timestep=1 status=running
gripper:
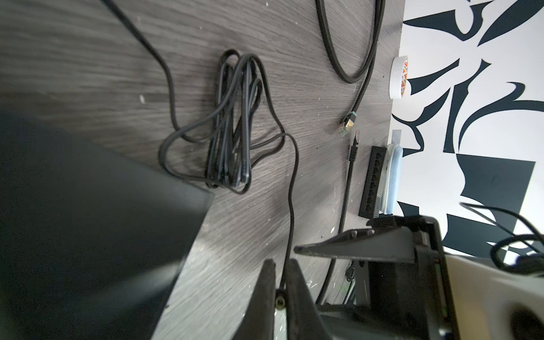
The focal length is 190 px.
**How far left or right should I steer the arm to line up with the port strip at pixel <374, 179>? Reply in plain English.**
199 mm to the right, more or less.

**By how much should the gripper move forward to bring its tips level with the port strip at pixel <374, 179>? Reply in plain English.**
Around 268 mm forward.

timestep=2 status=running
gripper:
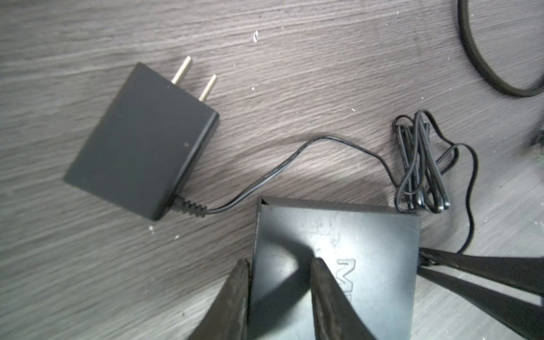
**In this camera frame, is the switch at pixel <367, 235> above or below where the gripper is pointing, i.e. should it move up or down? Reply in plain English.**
Up.

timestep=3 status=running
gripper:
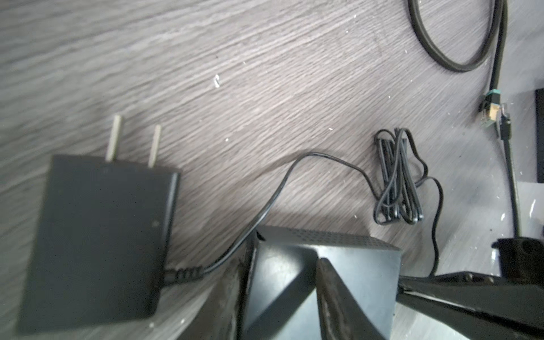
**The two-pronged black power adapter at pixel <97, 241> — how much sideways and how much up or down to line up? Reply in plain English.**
The offset is 56 mm to the left and 41 mm up.

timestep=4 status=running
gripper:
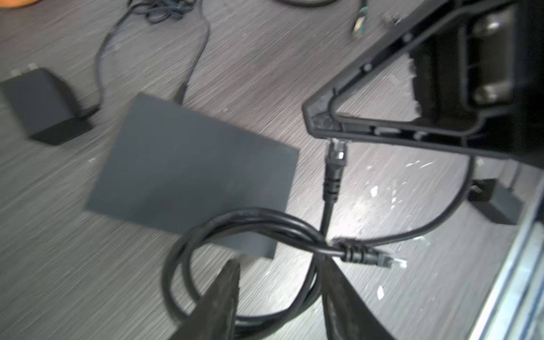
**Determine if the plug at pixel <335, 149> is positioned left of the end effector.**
no

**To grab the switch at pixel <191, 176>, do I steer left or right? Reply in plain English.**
My answer: left.

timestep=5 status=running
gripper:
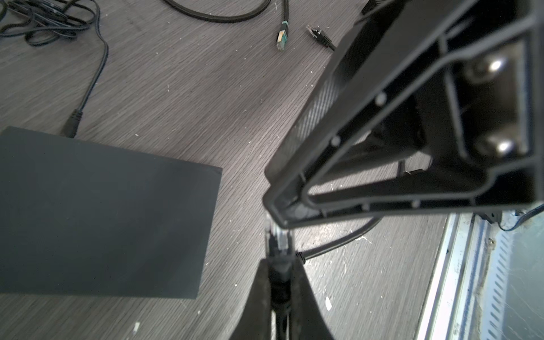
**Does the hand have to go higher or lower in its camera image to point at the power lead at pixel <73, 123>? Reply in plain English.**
That's a move up.

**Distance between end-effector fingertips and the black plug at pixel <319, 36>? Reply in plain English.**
Looks like 315 mm.

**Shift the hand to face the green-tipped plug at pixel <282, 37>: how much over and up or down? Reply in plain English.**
Just 9 mm to the right and 115 mm up.

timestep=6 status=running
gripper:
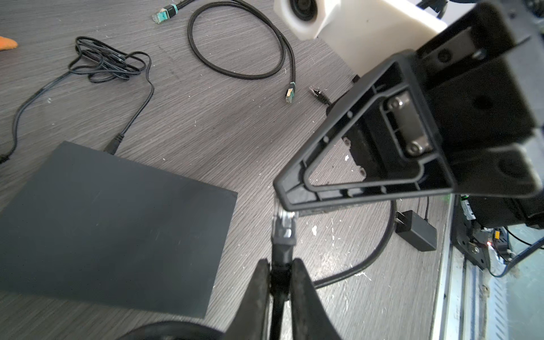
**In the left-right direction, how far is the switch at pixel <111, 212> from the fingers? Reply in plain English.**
Something like 137 mm to the left.

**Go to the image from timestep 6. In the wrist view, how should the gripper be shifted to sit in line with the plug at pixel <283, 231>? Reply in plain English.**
Translate 3 mm to the right and 23 mm up.

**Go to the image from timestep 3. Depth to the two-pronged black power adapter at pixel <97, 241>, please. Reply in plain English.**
Approximately 59 mm.

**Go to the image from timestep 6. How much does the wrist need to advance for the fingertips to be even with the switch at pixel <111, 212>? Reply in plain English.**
The switch at pixel <111, 212> is 64 mm ahead.

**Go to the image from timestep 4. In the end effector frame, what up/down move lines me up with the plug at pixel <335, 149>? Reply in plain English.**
Jog 51 mm up.

